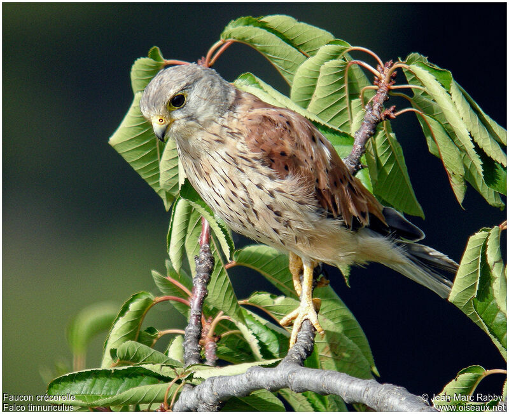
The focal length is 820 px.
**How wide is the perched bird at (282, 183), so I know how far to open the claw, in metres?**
It measures about 0.104 metres.

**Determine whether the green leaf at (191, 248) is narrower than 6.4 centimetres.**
yes

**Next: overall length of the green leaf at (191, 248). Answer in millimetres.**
It comes to about 110 millimetres.

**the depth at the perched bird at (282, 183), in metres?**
It's roughly 0.667 metres from the lens.

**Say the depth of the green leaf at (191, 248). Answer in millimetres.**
About 644 millimetres.

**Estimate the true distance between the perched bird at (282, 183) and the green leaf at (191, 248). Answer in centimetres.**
Best guess: 9.2 centimetres.

